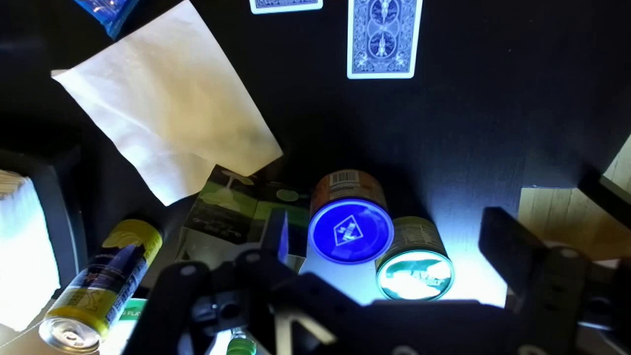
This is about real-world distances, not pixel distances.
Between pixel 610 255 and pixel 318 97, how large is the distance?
1.53 meters

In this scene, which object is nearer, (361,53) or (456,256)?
(361,53)

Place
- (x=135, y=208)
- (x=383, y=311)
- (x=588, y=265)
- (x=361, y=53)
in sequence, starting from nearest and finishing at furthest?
(x=383, y=311) < (x=588, y=265) < (x=361, y=53) < (x=135, y=208)

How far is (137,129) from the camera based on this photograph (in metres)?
0.38

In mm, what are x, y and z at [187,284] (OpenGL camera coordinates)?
(-36, -29, -102)

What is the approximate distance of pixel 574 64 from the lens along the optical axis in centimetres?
32.8

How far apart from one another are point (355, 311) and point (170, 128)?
345 mm

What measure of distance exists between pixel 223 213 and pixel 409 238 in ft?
0.66

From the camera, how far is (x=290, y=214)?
14.62 inches

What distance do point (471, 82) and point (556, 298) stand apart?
11.46 inches

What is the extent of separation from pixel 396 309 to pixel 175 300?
58mm

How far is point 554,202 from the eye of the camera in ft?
4.02

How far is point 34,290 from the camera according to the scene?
42.4 centimetres

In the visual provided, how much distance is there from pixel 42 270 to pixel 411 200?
1.449 ft

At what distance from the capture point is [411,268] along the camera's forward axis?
15.41 inches

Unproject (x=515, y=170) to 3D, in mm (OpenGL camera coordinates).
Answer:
(211, 10, -385)

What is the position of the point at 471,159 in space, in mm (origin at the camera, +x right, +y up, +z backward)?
(163, 22, -380)

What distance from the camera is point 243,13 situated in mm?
317

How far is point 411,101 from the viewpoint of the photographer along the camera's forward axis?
35.1 centimetres

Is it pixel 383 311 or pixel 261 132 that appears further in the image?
pixel 261 132

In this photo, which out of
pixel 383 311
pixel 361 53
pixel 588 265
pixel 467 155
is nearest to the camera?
pixel 383 311

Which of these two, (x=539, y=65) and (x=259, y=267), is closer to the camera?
(x=259, y=267)

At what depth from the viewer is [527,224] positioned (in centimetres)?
127.1
